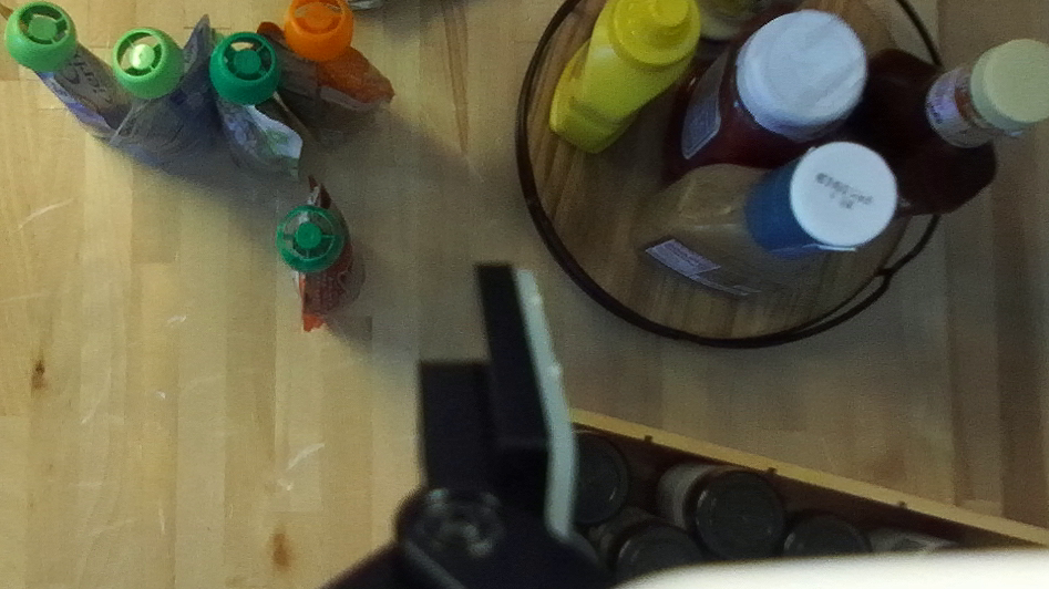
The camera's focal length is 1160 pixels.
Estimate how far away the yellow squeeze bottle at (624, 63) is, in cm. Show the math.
Physical span ≈ 4.3 cm
Edges: (589, 41), (664, 90)
Span in pixels = √((664 − 589)² + (90 − 41)²) = 90 px
Distance from the camera = focal length × physical span / span in pixels = 1160 × 4.3 / 90 = 55.4 cm
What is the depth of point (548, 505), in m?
0.122
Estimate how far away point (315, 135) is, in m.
0.687
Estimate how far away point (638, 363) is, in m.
0.679
